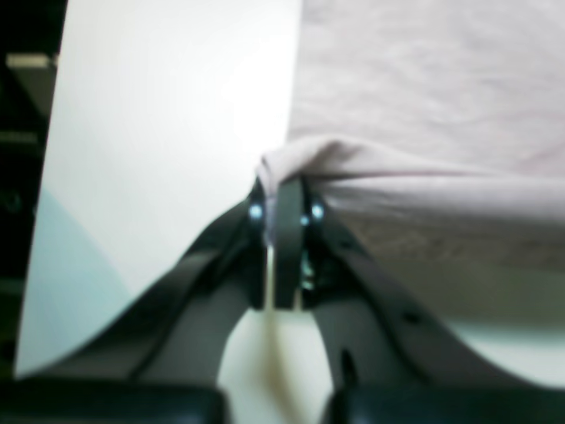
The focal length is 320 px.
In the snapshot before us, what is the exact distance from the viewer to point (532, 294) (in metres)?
0.193

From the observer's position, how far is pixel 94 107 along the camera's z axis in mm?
253

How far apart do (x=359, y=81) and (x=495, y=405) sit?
215 mm

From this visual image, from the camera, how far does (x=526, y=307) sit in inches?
7.56

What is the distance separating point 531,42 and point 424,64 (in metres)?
0.071

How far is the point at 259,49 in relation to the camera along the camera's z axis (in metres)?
0.242

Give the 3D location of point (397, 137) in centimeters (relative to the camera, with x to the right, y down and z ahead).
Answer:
(7.3, -4.8, 20.6)

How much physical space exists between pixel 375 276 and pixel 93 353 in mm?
59

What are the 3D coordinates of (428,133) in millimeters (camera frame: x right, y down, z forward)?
(93, -50, 205)

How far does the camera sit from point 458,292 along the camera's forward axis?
19.7 cm

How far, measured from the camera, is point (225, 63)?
245mm

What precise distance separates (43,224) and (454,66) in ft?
1.044

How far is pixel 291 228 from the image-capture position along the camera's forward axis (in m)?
0.097

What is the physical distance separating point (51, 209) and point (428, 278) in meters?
0.276

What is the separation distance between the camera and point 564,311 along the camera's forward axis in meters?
0.189

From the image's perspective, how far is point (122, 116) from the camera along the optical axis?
24.9 cm

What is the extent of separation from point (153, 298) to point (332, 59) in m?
0.216

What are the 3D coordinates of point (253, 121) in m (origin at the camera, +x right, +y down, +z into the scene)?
(-0.021, -0.066, 0.234)
